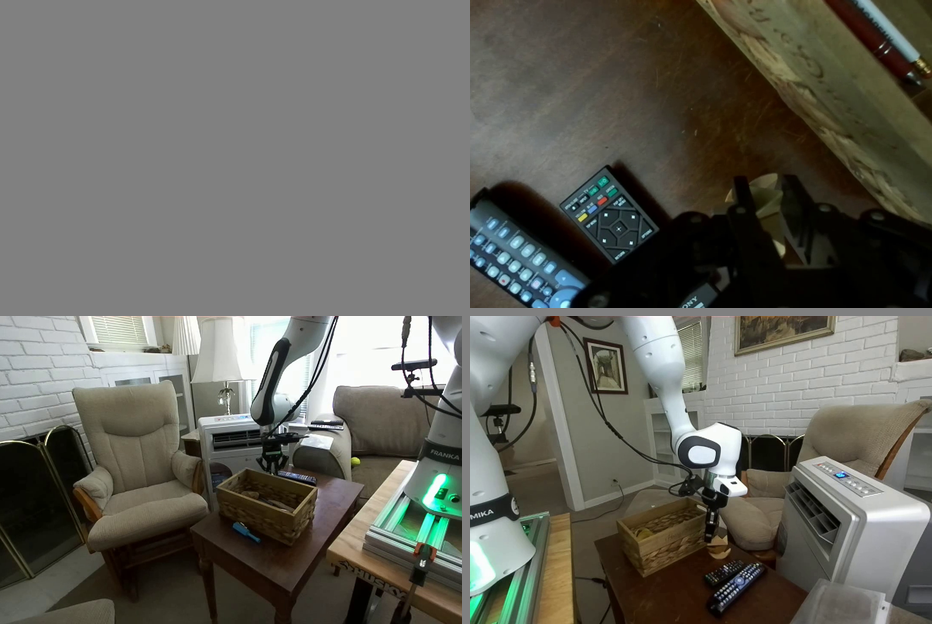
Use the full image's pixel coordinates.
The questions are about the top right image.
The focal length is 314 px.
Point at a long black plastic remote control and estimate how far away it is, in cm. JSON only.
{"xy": [515, 256], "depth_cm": 21.7}
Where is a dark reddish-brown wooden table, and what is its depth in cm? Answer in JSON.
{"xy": [563, 86], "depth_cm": 22.8}
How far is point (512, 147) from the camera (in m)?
0.234
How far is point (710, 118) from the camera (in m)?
0.231
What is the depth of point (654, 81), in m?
0.228
